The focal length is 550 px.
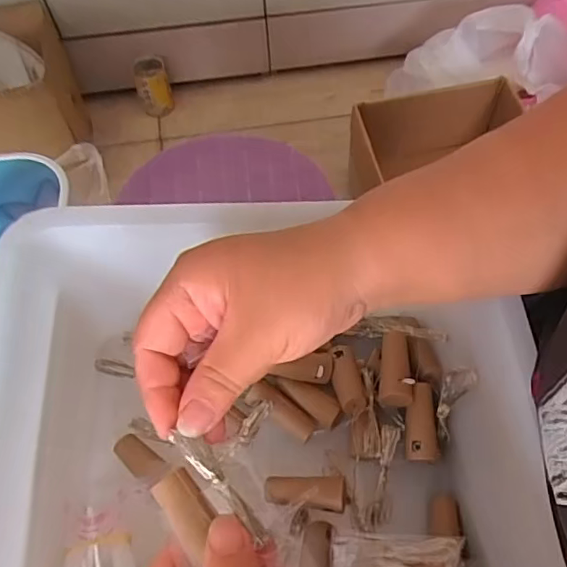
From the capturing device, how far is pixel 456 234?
0.836 feet

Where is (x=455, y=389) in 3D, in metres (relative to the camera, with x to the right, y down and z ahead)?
(0.106, 0.066, 0.331)

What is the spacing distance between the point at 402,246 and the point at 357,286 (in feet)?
0.09

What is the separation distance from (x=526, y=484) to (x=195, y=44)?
1.05 metres

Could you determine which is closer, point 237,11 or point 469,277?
point 469,277

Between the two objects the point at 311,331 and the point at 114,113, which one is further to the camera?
the point at 114,113

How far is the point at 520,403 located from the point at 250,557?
0.528 ft

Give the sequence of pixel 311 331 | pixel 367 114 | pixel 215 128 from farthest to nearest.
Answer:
pixel 215 128
pixel 367 114
pixel 311 331

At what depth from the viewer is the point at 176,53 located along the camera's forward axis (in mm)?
1123

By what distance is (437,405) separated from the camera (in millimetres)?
353

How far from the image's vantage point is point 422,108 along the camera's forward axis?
96.0cm

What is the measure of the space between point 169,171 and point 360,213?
0.52m

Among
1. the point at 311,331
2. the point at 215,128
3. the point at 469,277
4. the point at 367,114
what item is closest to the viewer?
the point at 311,331

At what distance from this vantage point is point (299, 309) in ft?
0.76

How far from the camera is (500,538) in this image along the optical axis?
28.8 centimetres

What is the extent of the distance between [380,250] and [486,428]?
0.454 feet

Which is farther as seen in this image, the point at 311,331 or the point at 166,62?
the point at 166,62

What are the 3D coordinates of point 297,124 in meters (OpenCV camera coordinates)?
(0.029, -0.321, 1.137)

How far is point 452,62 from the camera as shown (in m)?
1.06

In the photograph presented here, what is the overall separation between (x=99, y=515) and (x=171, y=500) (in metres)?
0.14

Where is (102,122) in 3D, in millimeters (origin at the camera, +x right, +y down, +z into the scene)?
(-366, -325, 1157)

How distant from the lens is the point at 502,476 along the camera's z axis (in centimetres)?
29.3

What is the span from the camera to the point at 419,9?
111.1 centimetres
